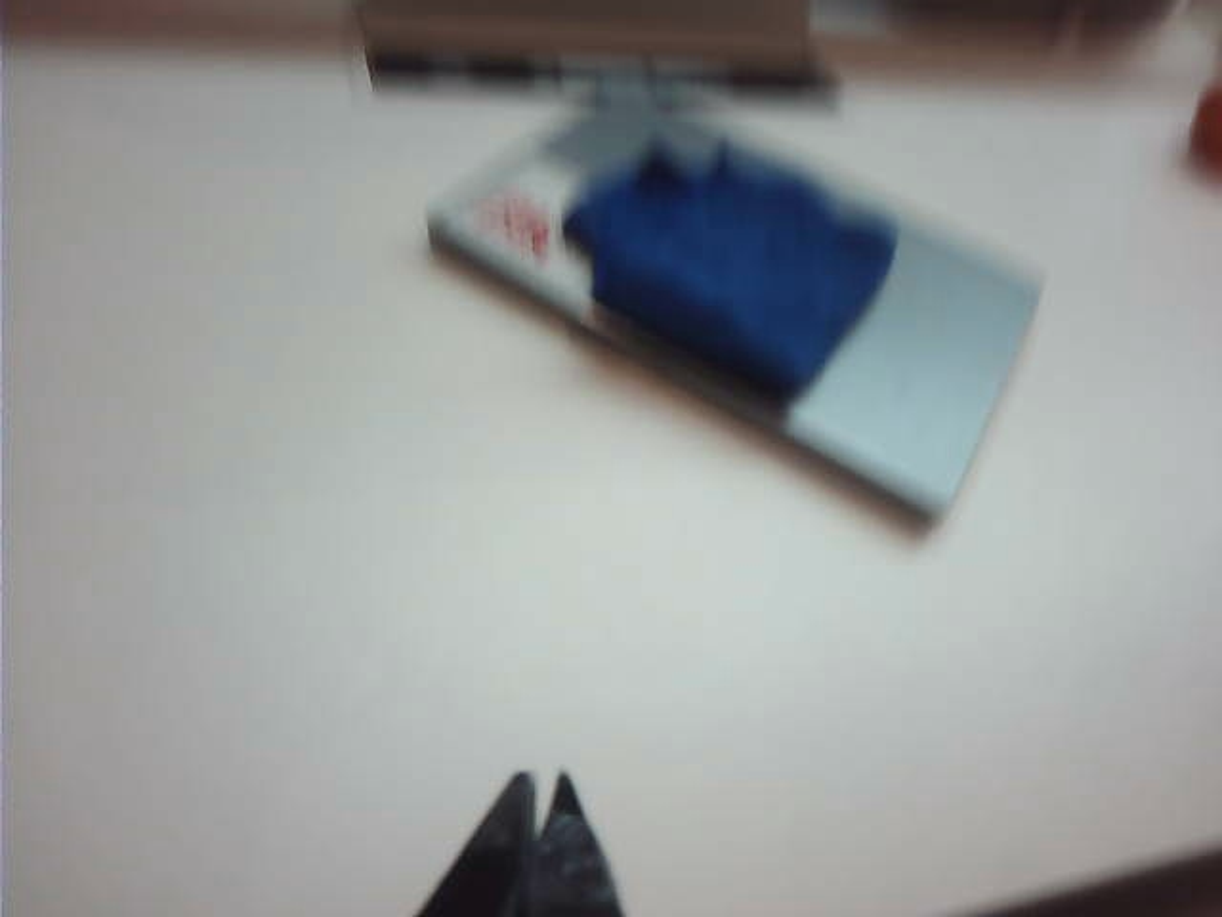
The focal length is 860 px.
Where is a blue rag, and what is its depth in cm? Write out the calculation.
Position in the image: (732, 258)
Endpoints: (594, 183), (853, 322)
Size in pixels = √((853 − 594)² + (322 − 183)²) = 294 px
True size ≈ 16.9 cm
Distance from the camera = focal length × true size ÷ size in pixels = 860 × 16.9 ÷ 294 = 49.4 cm
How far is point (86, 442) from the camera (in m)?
0.38
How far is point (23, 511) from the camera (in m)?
0.36
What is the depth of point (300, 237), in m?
0.49
